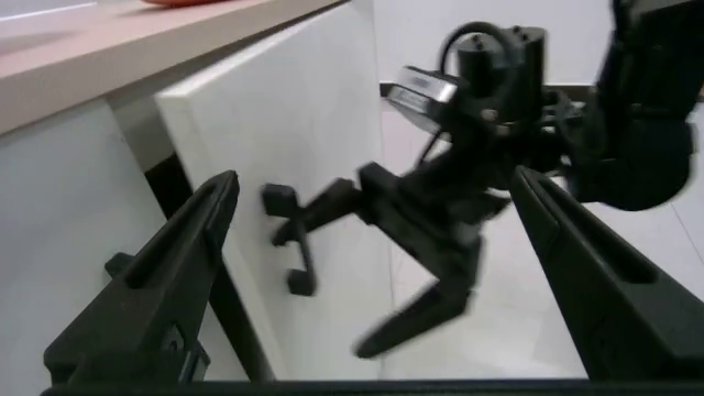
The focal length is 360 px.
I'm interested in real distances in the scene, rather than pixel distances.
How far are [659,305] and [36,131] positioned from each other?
0.18 m

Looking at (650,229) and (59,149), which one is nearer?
(59,149)

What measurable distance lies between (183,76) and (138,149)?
1.72 inches

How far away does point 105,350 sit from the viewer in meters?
0.07

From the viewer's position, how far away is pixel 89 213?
14.7 cm

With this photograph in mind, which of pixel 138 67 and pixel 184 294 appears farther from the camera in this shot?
pixel 138 67

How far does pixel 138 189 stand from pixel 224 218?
81 millimetres

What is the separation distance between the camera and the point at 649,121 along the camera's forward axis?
21.8cm

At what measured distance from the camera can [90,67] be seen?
13.2 cm

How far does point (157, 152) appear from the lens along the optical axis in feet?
0.57

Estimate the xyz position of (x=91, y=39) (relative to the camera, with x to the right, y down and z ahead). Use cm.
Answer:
(-11.6, -7.3, 16.1)

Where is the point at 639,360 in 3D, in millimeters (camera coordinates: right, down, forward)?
(59, 32, 72)

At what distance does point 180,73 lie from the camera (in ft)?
0.59

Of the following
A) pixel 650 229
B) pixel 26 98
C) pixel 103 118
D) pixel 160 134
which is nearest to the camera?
pixel 26 98

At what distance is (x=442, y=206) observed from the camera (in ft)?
0.75

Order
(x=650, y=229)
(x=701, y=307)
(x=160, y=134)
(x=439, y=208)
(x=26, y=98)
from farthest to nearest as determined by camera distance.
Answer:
1. (x=650, y=229)
2. (x=439, y=208)
3. (x=160, y=134)
4. (x=26, y=98)
5. (x=701, y=307)

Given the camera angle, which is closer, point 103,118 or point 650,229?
point 103,118

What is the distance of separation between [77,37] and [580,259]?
22.5 cm

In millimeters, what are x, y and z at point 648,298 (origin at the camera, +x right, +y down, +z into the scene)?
(62, 20, 74)

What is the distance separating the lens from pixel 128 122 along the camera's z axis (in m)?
0.16

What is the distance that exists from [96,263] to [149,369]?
0.375ft

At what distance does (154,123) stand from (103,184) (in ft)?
0.13

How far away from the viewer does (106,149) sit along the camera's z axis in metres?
0.15
